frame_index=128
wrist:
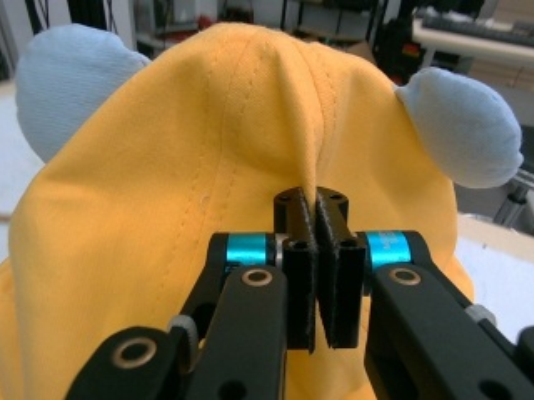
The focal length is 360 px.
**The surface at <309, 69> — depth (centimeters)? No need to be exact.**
14 cm

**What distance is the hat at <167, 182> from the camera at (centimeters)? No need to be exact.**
14 cm

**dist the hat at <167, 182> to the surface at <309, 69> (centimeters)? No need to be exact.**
7 cm

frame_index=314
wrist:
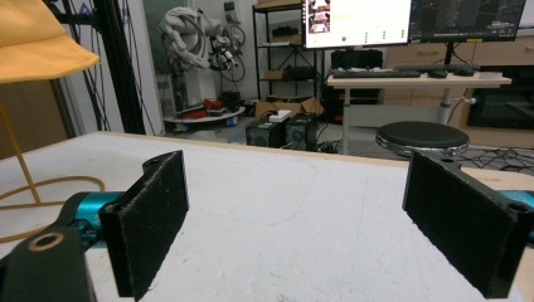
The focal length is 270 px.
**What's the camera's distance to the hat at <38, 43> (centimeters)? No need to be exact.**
29 cm

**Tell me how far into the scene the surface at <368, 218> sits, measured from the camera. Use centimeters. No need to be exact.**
30 cm

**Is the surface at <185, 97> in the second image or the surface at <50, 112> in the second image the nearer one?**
the surface at <50, 112> in the second image

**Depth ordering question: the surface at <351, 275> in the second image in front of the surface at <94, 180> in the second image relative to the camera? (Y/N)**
Y

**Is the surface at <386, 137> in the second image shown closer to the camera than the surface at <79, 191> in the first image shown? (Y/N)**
N

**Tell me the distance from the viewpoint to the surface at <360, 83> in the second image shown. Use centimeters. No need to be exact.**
135 cm

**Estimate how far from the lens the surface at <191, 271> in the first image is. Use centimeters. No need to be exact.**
14 cm

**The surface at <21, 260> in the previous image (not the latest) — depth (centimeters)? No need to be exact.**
12 cm

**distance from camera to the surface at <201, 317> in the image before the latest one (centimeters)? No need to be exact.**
7 cm

